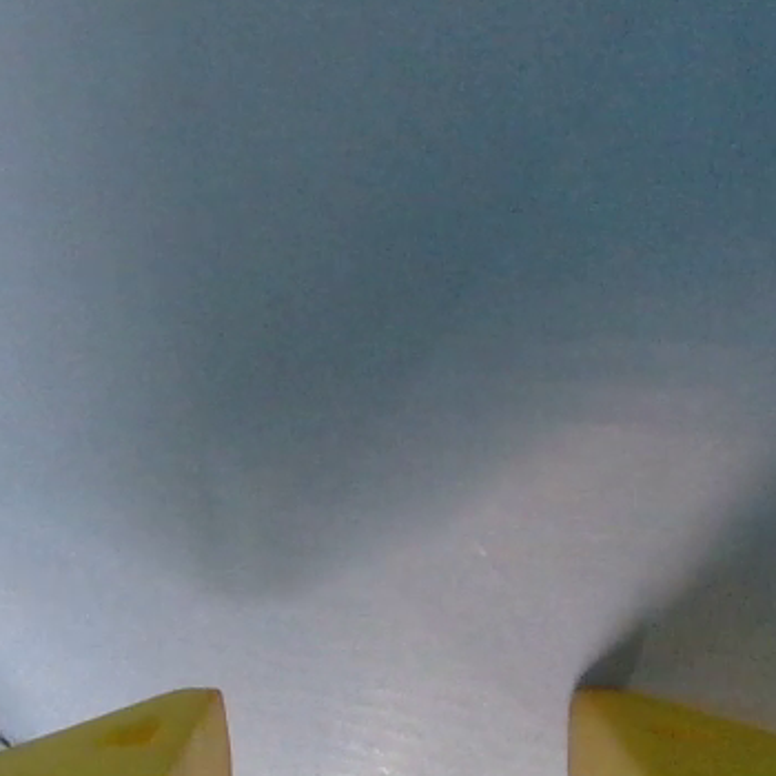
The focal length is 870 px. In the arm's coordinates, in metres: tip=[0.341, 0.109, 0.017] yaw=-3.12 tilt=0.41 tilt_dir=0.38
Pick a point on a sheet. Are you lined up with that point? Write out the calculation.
Sheet: at (386, 202)
Spot straight below the gripper: (427, 676)
Offset right in the image ~ -0.003 m
Offset up in the image ~ 0.056 m
Image right, in the arm's axes = (cos(yaw), sin(yaw)) = (cos(-3.12), sin(-3.12)) = (-1.000, -0.022)
Image up, in the arm's axes = (-sin(yaw), cos(yaw)) = (0.022, -1.000)
Move = offset right * image right + offset up * image up = -0.003 * (-1.000, -0.022) + 0.056 * (0.022, -1.000) = (0.004, -0.056) m
New position = tip + move = (0.341, 0.109) + (0.004, -0.056) = (0.345, 0.053) m
Distance to move = sqrt(0.004**2 + (-0.056)**2) = 0.056 m
Lined up (within 0.02 m)? 0.056 >= 0.02, so no
